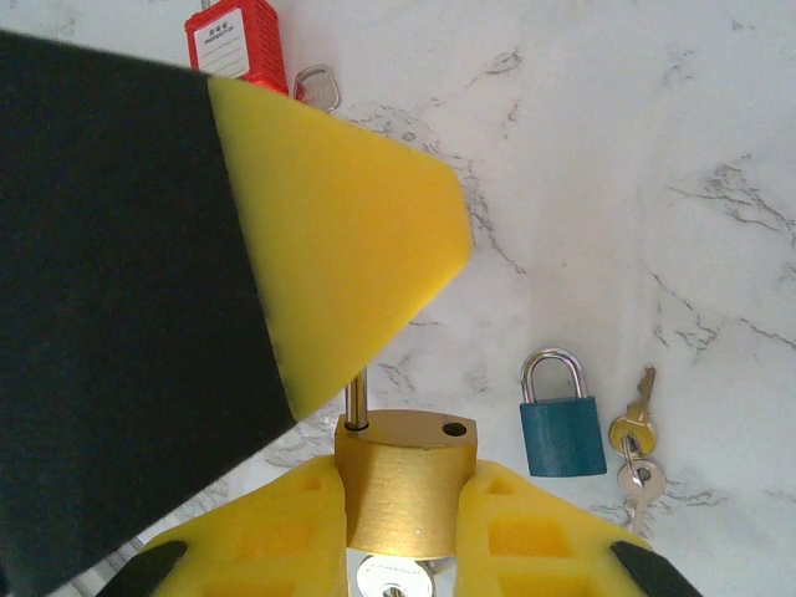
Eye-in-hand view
Question: which one is more distant the brass padlock at (x=401, y=485) or the marble table at (x=697, y=149)
Answer: The marble table

Question: What's the distance to the silver key at (x=396, y=580) from the camera position? No need to be exact.
Answer: 99 mm

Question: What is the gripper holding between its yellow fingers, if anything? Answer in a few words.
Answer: A brass-coloured padlock

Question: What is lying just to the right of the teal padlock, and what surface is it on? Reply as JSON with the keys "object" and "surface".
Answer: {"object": "two keys on a ring", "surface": "white marble-patterned surface"}

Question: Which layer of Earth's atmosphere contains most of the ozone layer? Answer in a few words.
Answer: The stratosphere

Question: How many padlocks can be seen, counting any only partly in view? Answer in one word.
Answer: Three

Question: Order the red padlock at (x=236, y=44) and the blue padlock at (x=557, y=429) by distance to the camera: which is closest?
Answer: The blue padlock

